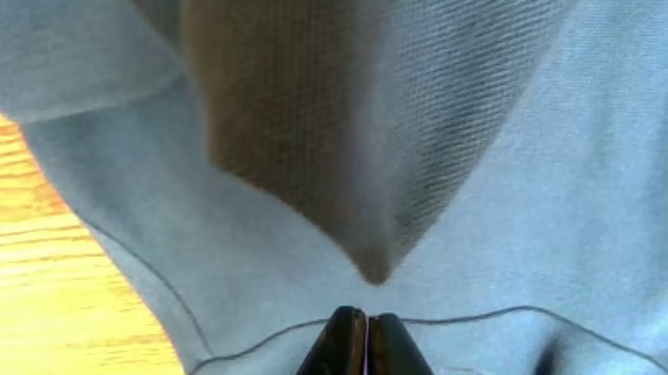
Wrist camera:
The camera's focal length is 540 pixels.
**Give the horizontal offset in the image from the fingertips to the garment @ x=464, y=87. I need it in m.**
right 0.022

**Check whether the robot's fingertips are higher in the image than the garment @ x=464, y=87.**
no

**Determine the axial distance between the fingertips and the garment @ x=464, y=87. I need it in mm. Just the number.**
43

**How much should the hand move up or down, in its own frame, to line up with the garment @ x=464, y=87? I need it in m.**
up 0.031

